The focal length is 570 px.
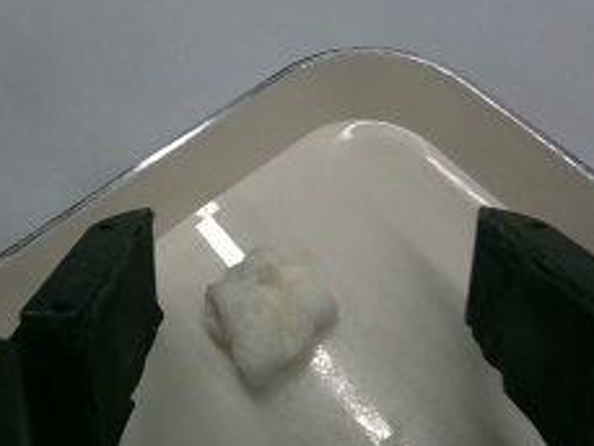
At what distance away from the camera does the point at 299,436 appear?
10.9 cm

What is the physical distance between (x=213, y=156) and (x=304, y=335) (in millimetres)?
47

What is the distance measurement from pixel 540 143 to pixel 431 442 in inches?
2.48

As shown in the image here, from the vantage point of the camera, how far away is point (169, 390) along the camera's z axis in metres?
0.113

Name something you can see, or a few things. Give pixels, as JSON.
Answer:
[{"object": "shallow white metal-rimmed tray", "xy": [105, 203]}]

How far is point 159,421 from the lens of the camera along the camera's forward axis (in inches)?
4.36

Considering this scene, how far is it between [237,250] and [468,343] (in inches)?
2.07

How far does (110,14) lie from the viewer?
0.552ft

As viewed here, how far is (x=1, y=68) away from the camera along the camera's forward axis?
0.522ft

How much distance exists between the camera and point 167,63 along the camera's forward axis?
0.158 metres

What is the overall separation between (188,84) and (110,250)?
8.7cm

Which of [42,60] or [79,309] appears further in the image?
[42,60]

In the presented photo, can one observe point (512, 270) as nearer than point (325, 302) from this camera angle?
Yes

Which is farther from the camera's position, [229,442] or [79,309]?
[229,442]

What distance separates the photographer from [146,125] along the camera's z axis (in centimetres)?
14.8

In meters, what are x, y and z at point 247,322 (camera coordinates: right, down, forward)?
(-0.009, 0.019, 0.105)

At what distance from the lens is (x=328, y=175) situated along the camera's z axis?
13.7 cm

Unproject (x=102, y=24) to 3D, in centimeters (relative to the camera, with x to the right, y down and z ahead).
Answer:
(-5.9, -6.0, 16.6)
